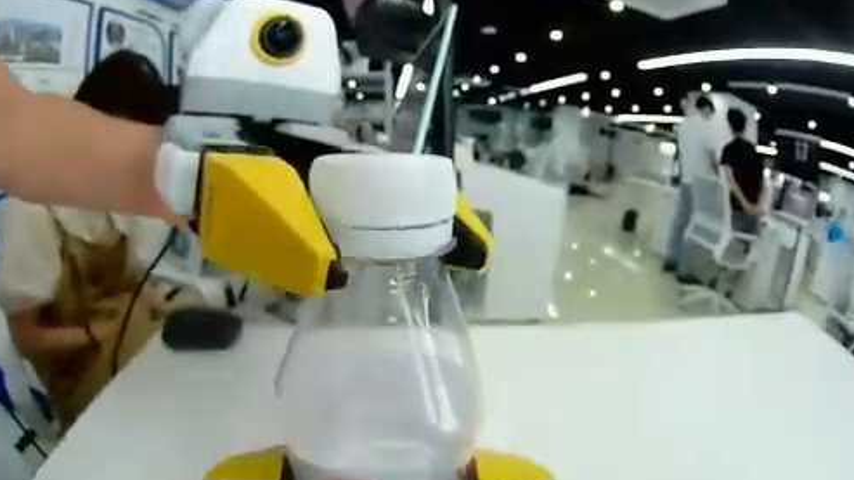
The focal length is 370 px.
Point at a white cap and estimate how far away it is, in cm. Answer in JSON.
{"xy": [387, 207], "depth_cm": 7.2}
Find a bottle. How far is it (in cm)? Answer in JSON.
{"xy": [378, 389], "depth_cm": 8.0}
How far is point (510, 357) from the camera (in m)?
0.357
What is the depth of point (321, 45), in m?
0.148
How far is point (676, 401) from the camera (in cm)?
26.2
